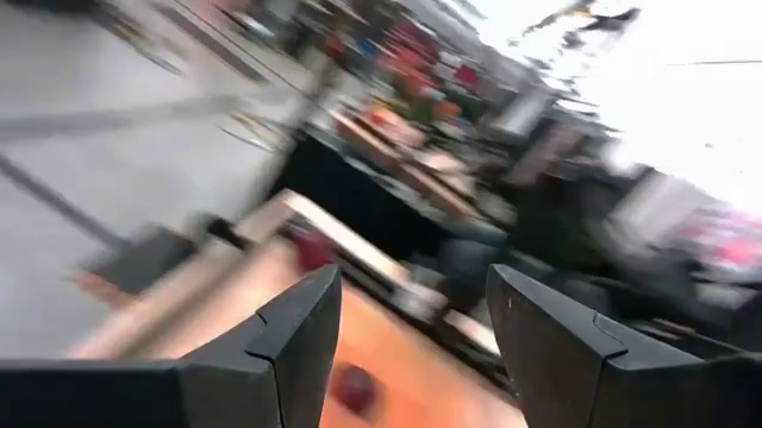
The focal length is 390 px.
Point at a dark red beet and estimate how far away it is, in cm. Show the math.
Position in the image: (353, 388)
Opposite edges: (345, 404), (363, 369)
Apparent span = sqrt((363 - 345)^2 + (404 - 369)^2) = 39 px
Physical span ≈ 4.8 cm
Distance = focal length * physical span / apparent span = 390 * 4.8 / 39 = 48.0 cm
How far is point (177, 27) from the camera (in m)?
3.90
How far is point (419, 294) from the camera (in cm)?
83.7
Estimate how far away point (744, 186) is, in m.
3.09
